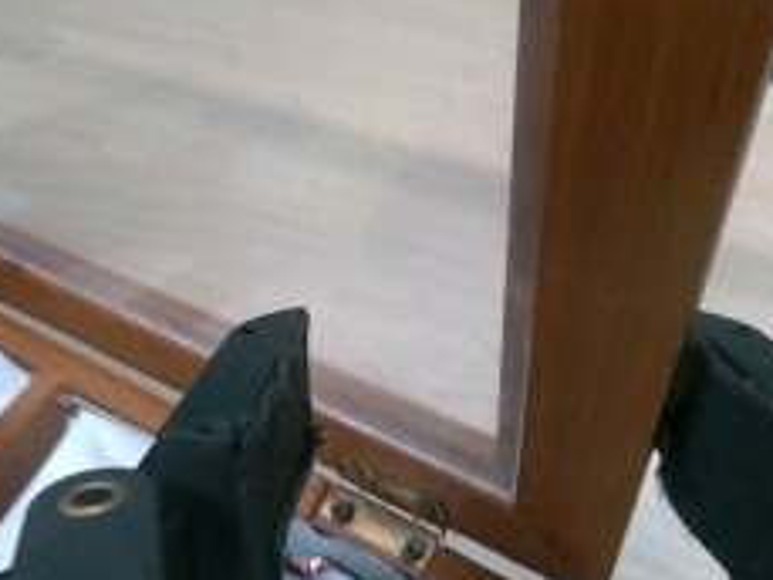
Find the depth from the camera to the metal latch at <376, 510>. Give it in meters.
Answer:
Approximately 0.142 meters
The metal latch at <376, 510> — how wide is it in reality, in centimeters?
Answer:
Approximately 1.2 centimeters
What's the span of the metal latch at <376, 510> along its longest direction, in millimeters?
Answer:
Approximately 25 millimeters
